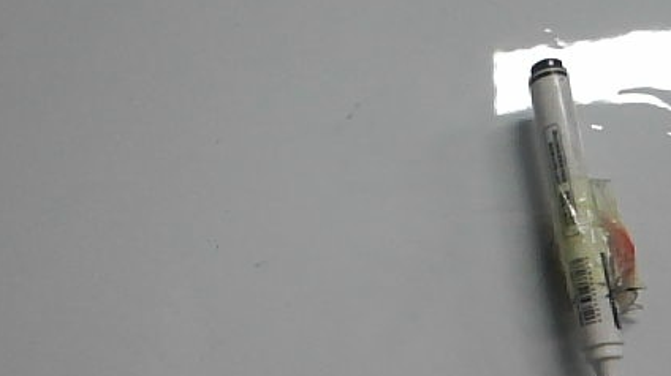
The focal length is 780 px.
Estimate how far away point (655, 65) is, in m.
0.322
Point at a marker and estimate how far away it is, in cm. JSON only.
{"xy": [581, 237], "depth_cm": 27.8}
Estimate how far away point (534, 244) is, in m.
0.303
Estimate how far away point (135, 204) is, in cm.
31.1
